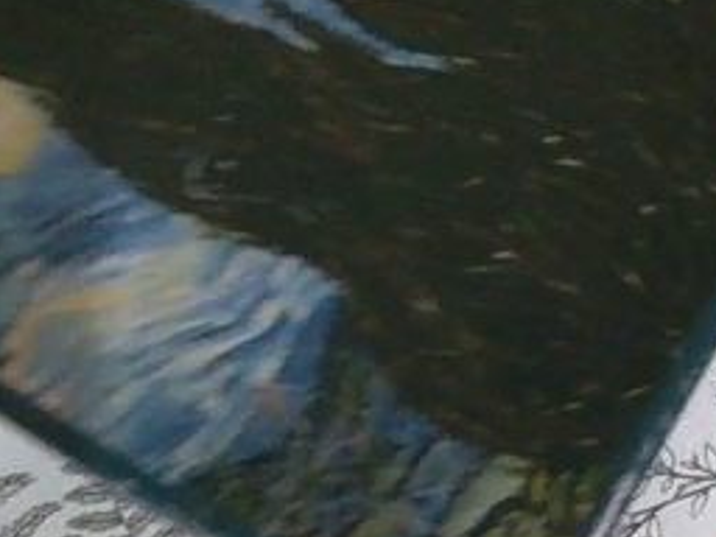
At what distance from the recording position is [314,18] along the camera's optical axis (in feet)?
0.350

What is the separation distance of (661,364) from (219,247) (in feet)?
0.135

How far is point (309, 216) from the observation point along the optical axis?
10.1 cm

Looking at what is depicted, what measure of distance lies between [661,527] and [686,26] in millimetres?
87

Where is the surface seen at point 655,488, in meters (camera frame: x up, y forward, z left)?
(-0.034, 0.165, -0.047)

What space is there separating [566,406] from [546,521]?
0.034ft

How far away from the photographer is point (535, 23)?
0.345ft

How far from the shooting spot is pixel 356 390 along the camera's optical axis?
0.096m

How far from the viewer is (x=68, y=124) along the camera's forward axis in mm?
105

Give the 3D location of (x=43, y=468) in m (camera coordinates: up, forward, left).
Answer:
(-0.031, 0.170, 0.048)

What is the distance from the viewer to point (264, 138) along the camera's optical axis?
0.103 metres

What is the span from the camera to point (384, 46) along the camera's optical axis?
10.5 cm

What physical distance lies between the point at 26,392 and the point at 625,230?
55 mm

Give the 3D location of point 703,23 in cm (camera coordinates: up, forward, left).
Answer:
(2.3, 10.4, -3.3)

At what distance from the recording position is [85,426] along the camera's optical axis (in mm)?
96

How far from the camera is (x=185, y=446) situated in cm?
9.6
